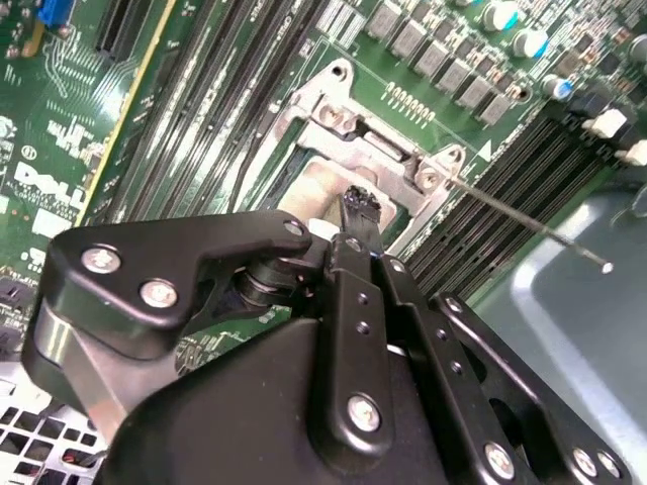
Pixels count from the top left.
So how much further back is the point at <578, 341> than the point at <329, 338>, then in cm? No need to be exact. About 7 cm
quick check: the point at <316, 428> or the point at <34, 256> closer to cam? The point at <316, 428>
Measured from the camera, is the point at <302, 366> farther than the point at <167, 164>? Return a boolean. False
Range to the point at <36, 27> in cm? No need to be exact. About 12 cm
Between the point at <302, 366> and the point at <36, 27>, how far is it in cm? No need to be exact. About 13 cm
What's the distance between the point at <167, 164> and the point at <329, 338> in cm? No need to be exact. About 11 cm
